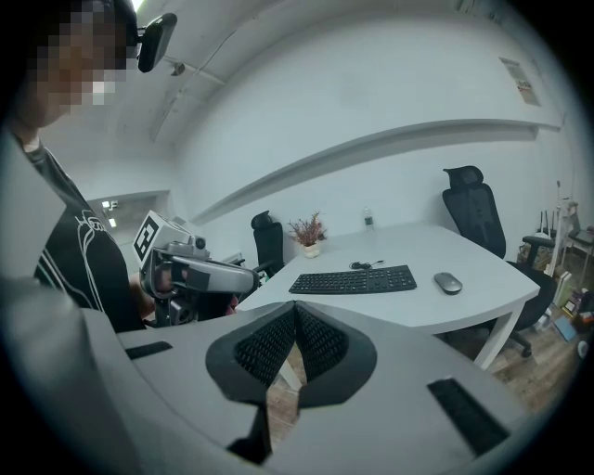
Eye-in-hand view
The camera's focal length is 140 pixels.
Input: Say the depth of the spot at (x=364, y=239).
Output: 93.2cm.
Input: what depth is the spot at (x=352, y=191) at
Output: 112.0cm.
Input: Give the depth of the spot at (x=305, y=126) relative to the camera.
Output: 99.6cm.
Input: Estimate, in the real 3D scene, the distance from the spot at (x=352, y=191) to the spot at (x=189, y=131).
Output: 263.2cm.
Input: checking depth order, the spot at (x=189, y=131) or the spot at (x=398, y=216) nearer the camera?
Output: The spot at (x=398, y=216).
